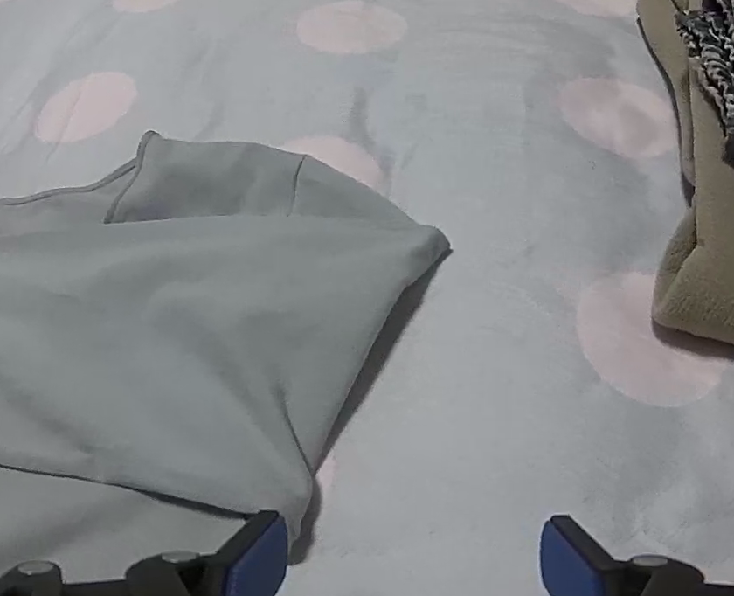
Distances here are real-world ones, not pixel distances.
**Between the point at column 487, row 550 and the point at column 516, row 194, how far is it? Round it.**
7 inches.

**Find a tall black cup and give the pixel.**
There isn't a tall black cup in this view.

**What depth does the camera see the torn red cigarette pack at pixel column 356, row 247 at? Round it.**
I'd need a view that shows the torn red cigarette pack, and this one doesn't.

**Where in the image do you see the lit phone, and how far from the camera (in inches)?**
The camera can't see the lit phone from here.

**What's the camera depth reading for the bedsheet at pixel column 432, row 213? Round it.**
12 inches.

